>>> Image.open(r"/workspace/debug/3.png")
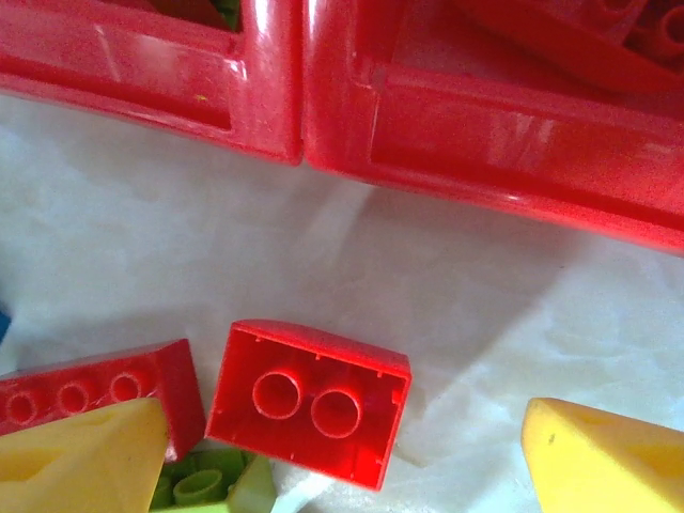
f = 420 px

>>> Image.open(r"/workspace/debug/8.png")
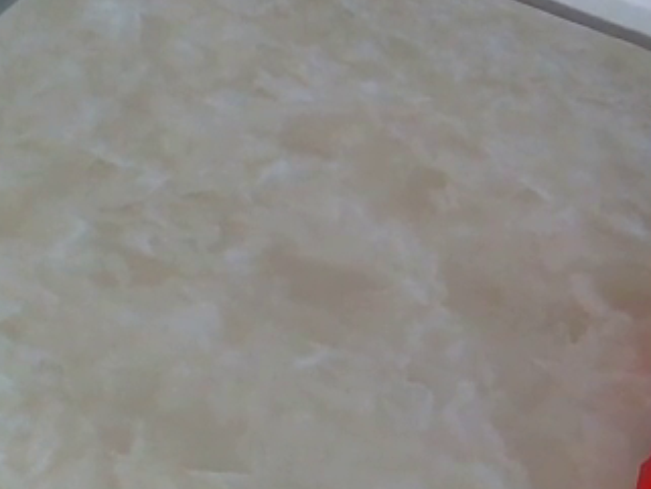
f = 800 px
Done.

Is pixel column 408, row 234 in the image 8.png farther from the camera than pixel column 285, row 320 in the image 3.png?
Yes.

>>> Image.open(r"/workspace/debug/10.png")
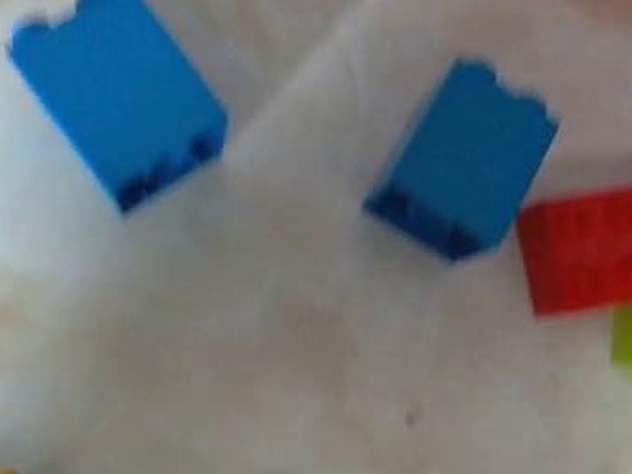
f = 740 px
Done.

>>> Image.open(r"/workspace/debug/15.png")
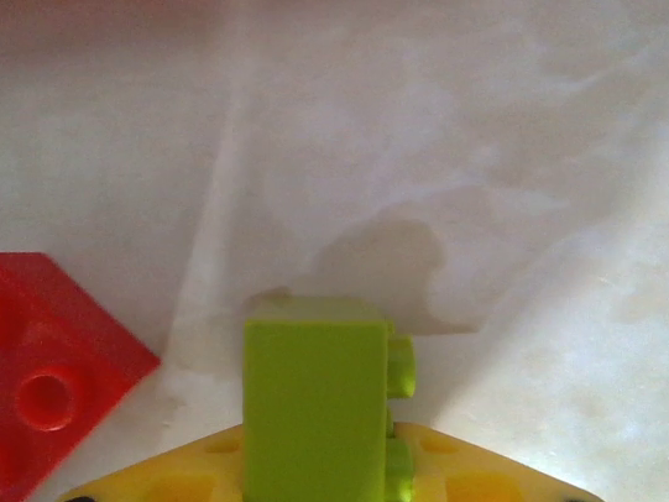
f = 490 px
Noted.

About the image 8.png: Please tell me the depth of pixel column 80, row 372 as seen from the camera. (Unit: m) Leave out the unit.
0.300

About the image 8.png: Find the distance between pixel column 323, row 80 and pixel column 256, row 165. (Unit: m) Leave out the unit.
0.077

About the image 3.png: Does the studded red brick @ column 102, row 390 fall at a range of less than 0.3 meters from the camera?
Yes.

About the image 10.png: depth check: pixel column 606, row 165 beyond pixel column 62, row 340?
Yes.

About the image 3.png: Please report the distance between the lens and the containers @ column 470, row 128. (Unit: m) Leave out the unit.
0.082

